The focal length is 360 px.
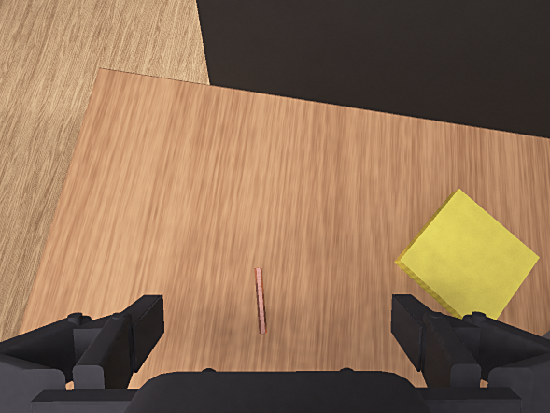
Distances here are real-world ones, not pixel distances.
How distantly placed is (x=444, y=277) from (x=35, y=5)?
1271mm

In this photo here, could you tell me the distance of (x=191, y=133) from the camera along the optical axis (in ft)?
0.83

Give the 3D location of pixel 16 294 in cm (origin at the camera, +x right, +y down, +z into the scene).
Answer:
(-57.9, 19.8, 81.9)

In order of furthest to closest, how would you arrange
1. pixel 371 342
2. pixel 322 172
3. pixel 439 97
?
pixel 439 97, pixel 322 172, pixel 371 342

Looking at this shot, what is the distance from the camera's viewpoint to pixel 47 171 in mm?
902

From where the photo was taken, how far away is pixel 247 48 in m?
0.63

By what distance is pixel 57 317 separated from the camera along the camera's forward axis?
214 mm

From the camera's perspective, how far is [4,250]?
84.3cm

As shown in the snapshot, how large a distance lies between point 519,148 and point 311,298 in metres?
0.20

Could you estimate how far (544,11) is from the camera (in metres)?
0.49

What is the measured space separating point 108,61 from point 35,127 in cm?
25.9

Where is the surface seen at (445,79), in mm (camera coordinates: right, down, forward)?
(306, -226, 644)

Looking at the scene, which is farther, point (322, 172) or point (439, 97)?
point (439, 97)

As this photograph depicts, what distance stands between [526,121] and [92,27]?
111.0 cm

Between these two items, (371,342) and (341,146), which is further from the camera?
(341,146)

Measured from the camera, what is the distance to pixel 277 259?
0.23m

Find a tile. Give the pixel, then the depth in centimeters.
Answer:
[467,259], 23.3 centimeters

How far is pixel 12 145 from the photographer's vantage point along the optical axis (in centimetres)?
91.3
